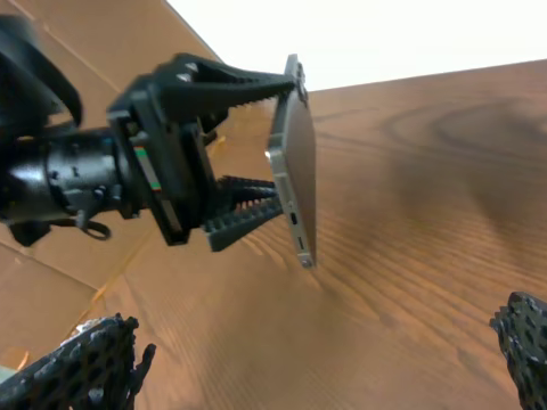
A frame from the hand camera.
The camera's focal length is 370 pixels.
Euclidean distance to the phone from fingertips: 108 mm
